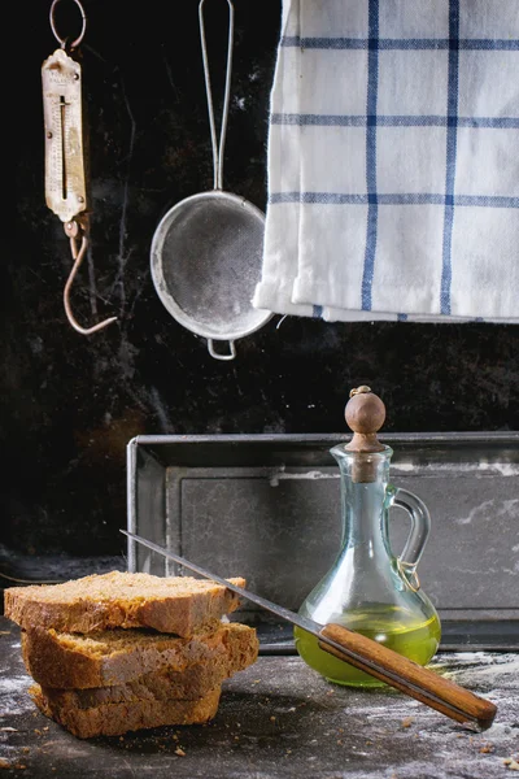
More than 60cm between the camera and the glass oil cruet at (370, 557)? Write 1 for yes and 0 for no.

1

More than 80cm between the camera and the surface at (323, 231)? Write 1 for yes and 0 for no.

1

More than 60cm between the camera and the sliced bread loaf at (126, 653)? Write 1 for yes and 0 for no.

1

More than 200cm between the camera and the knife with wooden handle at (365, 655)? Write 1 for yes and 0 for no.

0

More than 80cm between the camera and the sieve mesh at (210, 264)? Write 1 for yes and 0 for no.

1

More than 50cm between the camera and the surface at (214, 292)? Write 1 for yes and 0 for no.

1

